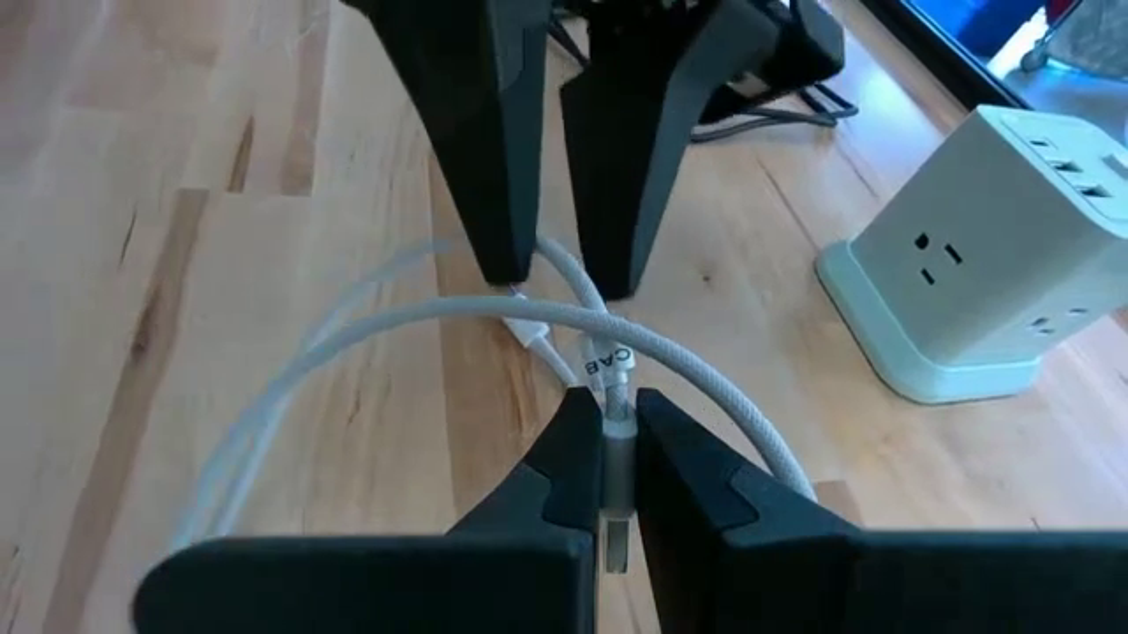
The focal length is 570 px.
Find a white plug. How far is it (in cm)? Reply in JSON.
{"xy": [617, 472], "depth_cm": 9.1}
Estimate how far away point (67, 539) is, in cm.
13.0
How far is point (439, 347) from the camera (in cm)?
18.6
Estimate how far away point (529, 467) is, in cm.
7.3
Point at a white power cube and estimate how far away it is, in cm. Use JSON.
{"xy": [979, 249], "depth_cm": 19.8}
